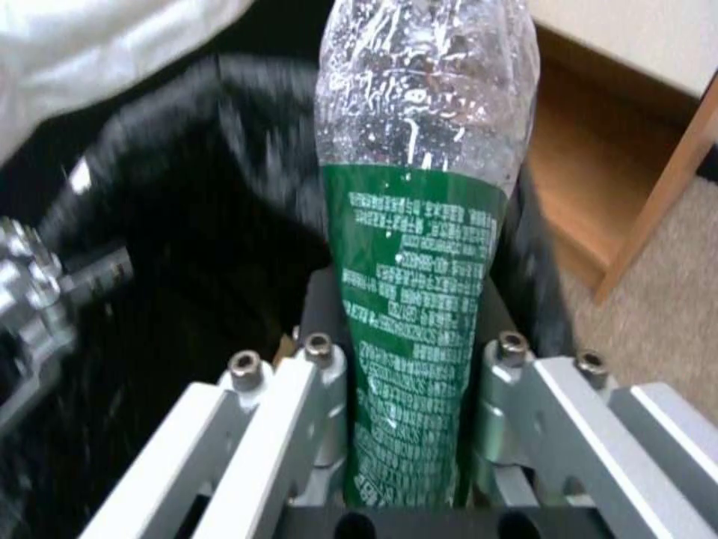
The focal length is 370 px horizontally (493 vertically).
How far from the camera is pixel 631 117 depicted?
66.3cm

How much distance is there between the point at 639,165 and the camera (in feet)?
1.995

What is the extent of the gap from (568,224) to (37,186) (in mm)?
711

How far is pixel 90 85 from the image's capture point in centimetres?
37.0

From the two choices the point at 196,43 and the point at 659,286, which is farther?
the point at 659,286

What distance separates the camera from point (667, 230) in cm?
63.3

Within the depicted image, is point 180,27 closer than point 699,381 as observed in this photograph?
Yes

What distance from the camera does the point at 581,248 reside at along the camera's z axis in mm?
557

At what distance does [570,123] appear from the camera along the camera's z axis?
0.675m

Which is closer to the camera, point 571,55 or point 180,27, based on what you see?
point 180,27

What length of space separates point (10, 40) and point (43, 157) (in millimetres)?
118

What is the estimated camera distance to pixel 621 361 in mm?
534

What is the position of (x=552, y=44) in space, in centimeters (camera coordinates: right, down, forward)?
(40.4, -35.7, 76.2)

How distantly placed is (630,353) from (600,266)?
0.346ft

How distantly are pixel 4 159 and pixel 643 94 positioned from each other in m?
0.944

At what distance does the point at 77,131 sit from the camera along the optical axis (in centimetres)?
41.2

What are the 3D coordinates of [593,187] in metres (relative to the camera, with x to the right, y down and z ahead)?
(0.385, -0.103, 0.598)
